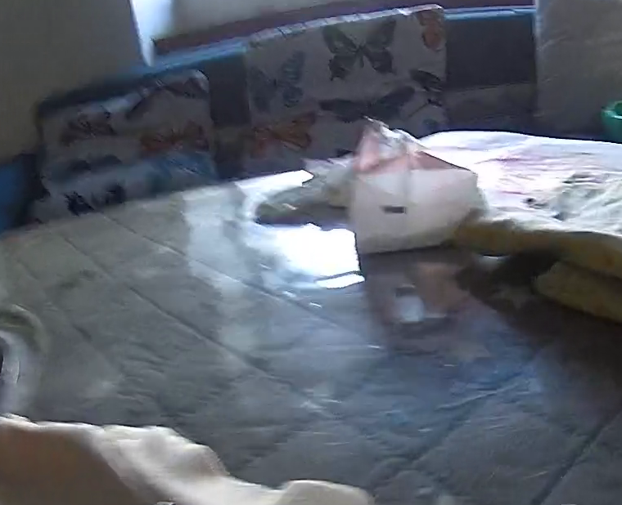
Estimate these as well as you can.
The extra depth of the point at (25, 103) over the point at (490, 453) is 185.1 centimeters.
A straight line from the point at (581, 350) to the point at (259, 138) would be 163.9 centimeters long.
The estimated depth of the point at (17, 127) from the camera is 211.5 centimeters.
The distance from the camera to the point at (219, 278) is 42.6 centimeters.
The camera's distance to the point at (581, 350) is greater than its distance to the point at (326, 470) by 3.5 centimeters.
The estimated depth of the point at (259, 138) from the camera is 183.6 centimeters.
